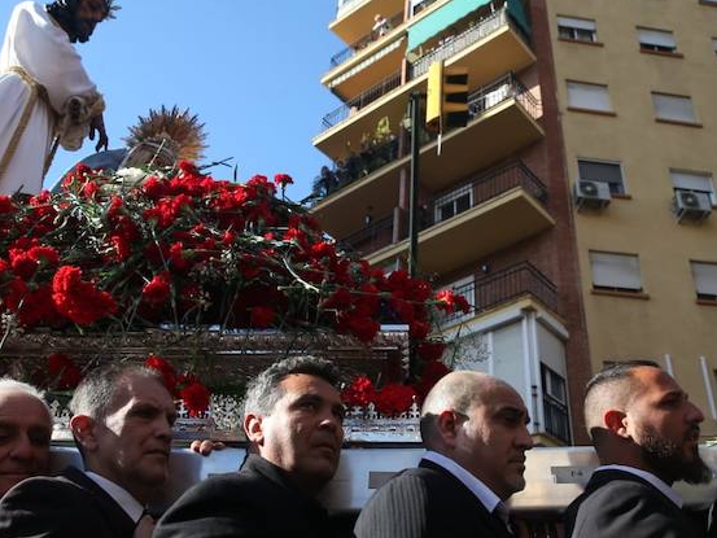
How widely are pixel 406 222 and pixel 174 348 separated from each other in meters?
17.5

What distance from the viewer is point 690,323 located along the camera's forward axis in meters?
17.9

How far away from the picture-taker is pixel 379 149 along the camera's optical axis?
23548 mm

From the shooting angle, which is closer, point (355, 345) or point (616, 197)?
point (355, 345)

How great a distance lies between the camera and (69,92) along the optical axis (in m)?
7.69

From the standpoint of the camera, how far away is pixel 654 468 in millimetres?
3111

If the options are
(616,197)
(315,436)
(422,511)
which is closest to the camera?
(422,511)

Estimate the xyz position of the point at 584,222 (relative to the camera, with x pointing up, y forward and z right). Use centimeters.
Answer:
(102, 1962, 492)

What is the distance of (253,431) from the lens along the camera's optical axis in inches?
124

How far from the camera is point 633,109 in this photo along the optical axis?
2209cm

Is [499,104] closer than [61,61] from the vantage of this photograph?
No

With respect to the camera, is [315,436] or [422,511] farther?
[315,436]

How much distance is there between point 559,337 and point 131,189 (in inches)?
538

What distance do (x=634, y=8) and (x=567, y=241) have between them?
29.4ft

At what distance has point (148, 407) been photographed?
3.19 metres

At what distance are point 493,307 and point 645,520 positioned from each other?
1506 cm

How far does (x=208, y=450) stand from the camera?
3559 mm

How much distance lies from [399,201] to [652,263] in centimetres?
648

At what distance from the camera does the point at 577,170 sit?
68.1ft

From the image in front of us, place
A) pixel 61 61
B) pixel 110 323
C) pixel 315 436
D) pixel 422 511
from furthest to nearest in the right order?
pixel 61 61
pixel 110 323
pixel 315 436
pixel 422 511

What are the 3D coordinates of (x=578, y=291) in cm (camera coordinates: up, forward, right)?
(-45, 1844, 452)

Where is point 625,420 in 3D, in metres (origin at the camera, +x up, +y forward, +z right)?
(-0.55, 3.24, 0.96)

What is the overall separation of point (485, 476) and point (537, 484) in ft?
1.78
